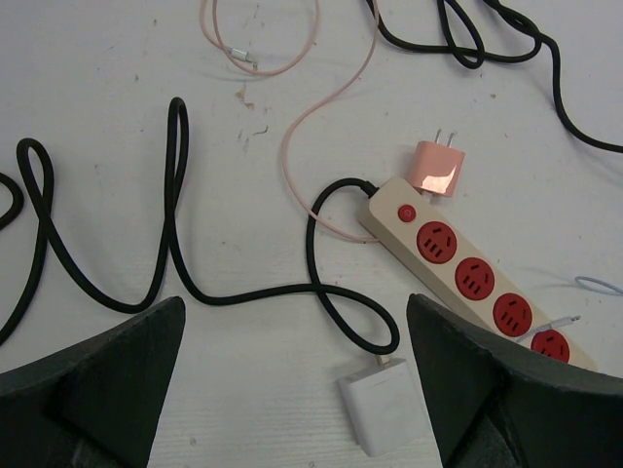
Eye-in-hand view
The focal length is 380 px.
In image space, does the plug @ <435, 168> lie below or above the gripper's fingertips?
above

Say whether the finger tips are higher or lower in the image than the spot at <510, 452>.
higher

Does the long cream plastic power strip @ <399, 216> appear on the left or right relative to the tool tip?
right

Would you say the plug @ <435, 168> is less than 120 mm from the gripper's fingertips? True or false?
false

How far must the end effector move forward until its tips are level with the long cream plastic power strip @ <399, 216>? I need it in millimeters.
143 mm

